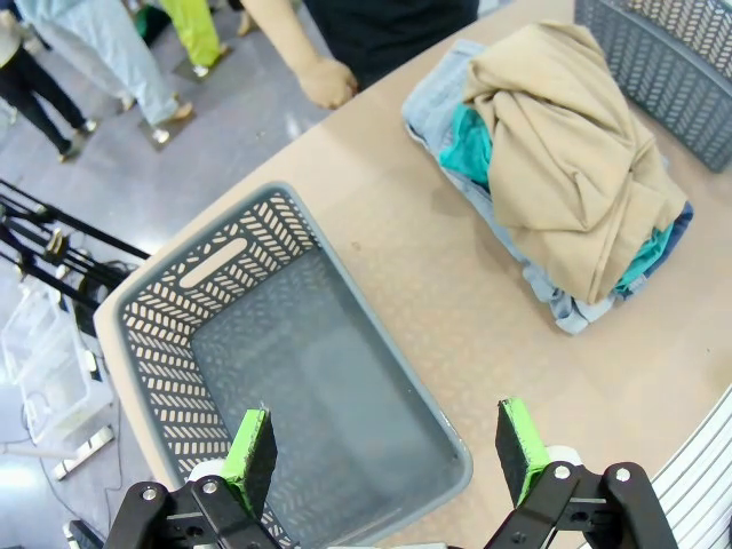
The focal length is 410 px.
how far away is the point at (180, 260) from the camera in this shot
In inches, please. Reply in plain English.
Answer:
Looking through the camera, the point at (180, 260) is about 14.8 in away.
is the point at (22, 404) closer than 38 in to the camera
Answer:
no
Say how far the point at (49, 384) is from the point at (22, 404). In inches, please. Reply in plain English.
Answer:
The estimated distance from the point at (22, 404) to the point at (49, 384) is 13.7 in.
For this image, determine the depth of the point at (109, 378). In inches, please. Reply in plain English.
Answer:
The z-distance from the camera to the point at (109, 378) is 61.4 in.
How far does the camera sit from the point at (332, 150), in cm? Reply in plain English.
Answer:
The depth of the point at (332, 150) is 52.3 cm.
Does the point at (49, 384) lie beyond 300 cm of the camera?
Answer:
no
